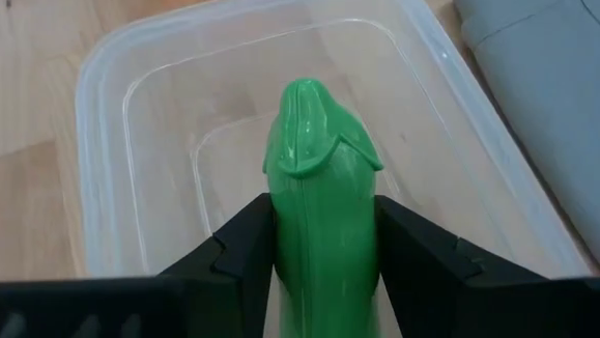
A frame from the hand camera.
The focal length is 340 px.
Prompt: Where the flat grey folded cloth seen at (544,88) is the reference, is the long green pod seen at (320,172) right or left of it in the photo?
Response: left

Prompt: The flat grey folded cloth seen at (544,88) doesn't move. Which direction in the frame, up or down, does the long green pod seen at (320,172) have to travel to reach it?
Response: up

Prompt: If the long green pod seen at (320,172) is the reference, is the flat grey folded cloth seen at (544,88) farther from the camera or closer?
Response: farther

